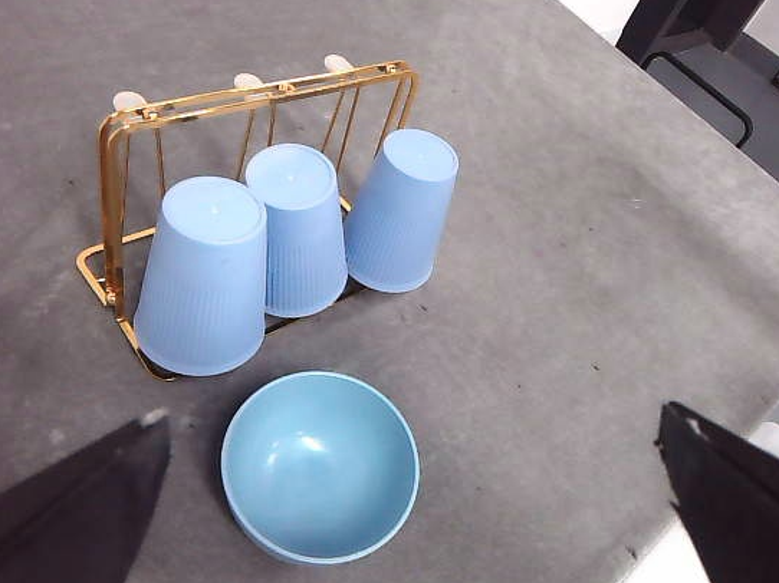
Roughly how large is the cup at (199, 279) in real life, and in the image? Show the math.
Physical size: about 12.6 cm
Opposite edges: (197, 375), (203, 177)
Size in the image = sqrt((203 - 197)^2 + (375 - 177)^2) = 198 px
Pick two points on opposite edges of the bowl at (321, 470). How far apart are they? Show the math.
Physical size: about 11.9 cm
Opposite edges: (222, 468), (418, 468)
Size in the image = 418 - 222 = 196 px
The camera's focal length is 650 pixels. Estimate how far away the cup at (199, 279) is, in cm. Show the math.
Depth = focal length * physical size / size in the image = 650 * 12.6 / 198 = 41.4 cm
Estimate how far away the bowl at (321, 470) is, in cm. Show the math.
Depth = focal length * physical size / size in the image = 650 * 11.9 / 196 = 39.5 cm
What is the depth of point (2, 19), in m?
0.638
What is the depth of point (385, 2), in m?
0.907
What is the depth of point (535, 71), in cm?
91.7
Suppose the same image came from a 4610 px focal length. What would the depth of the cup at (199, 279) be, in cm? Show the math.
Depth = focal length * physical size / size in the image = 4610 * 12.6 / 198 = 293.4 cm
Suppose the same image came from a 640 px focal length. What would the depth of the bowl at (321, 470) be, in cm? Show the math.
Depth = focal length * physical size / size in the image = 640 * 11.9 / 196 = 38.9 cm
